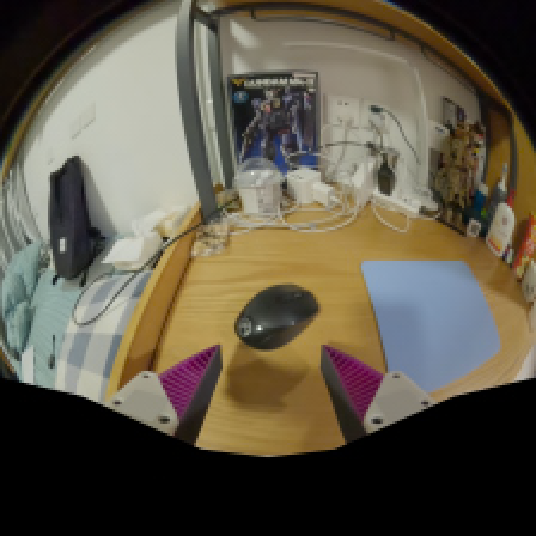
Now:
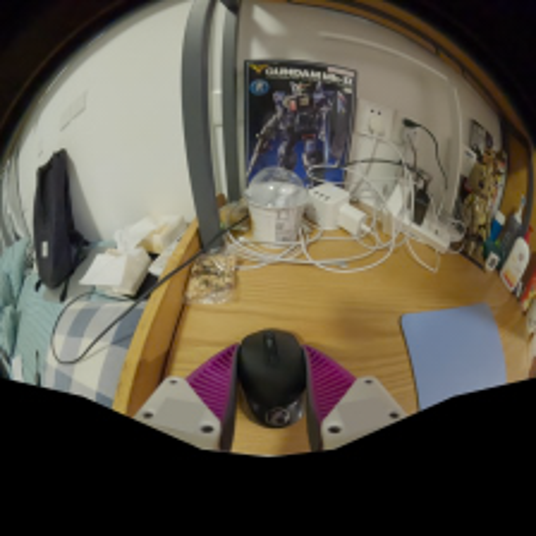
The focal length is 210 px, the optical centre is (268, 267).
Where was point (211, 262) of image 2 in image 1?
[210, 229]
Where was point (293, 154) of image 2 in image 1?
[272, 146]
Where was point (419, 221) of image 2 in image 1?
[388, 191]
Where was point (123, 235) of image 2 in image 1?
[138, 224]
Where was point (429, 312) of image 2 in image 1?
[391, 260]
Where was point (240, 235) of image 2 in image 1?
[233, 212]
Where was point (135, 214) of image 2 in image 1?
[147, 207]
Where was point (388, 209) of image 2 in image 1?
[354, 183]
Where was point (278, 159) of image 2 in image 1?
[261, 151]
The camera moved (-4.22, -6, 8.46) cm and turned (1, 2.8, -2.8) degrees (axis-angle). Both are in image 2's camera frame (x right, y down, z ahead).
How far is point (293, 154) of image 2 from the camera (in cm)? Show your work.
Match in image 1: (272, 146)
Lens distortion: too large to triangulate
Depth by eye ~ 33.7 cm
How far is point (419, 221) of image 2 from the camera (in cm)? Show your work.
Match in image 1: (388, 191)
Lens distortion: too large to triangulate
Depth by eye ~ 32.9 cm
